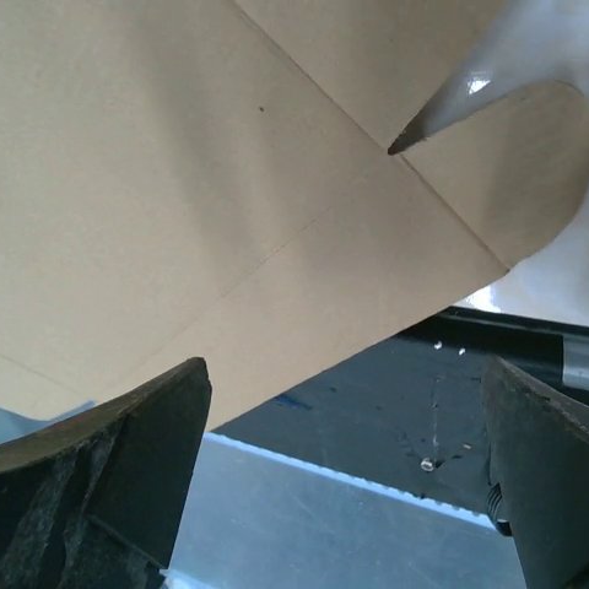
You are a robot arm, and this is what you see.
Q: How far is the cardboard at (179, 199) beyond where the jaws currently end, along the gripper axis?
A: 8.2 cm or so.
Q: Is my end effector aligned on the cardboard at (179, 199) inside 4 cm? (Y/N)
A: N
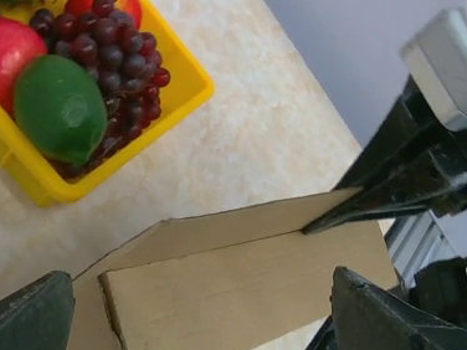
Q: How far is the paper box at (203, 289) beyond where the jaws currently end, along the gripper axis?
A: 5.7 cm or so.
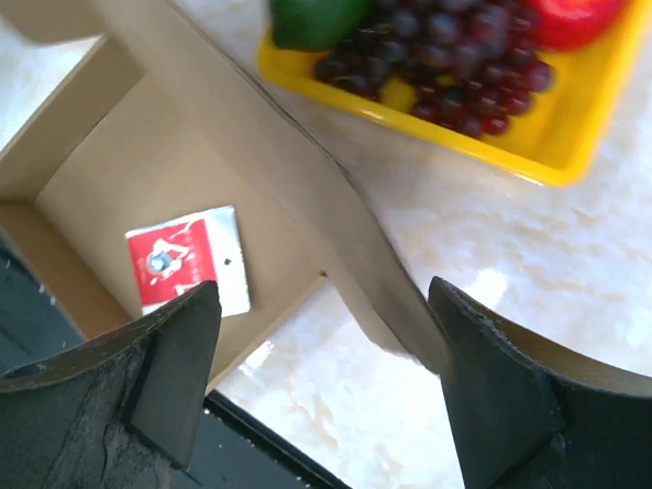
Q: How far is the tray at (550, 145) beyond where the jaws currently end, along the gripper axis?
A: 18.1 cm or so.
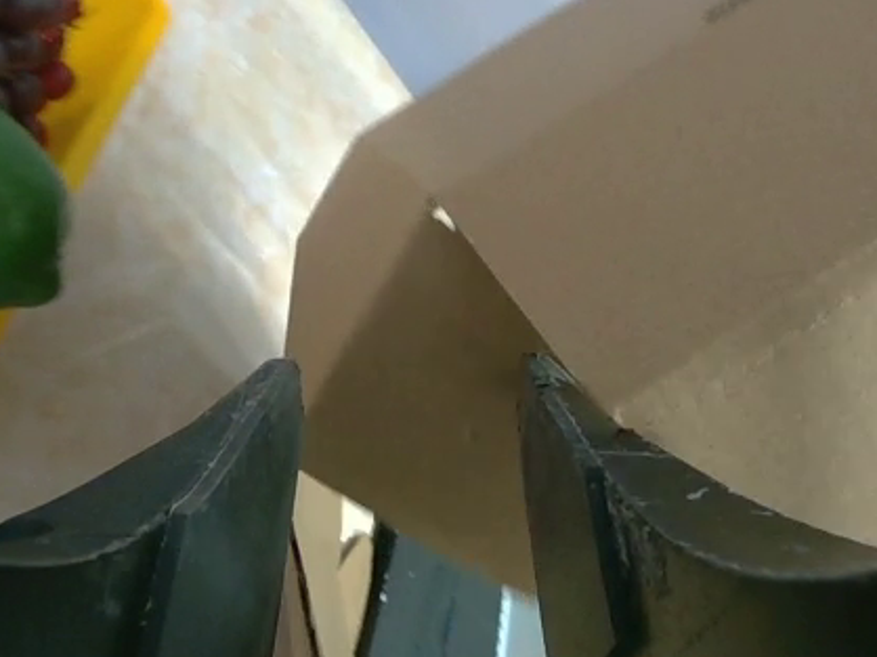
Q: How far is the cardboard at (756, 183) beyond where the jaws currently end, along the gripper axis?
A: 2.3 cm or so.
